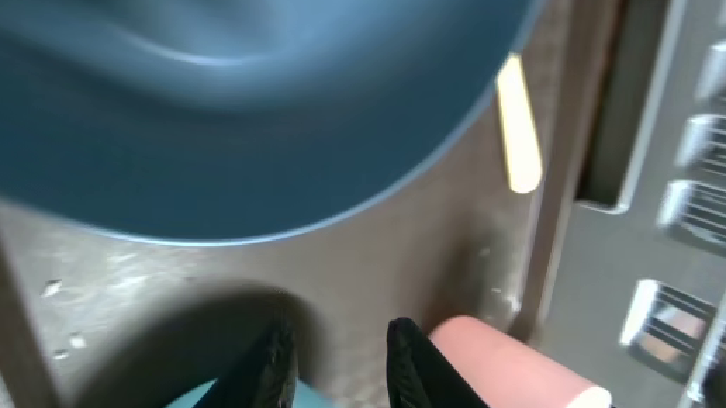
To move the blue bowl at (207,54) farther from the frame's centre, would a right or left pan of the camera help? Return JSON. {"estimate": "right"}
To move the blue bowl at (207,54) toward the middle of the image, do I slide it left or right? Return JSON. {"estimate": "right"}
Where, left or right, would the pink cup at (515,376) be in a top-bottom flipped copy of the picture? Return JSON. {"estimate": "right"}
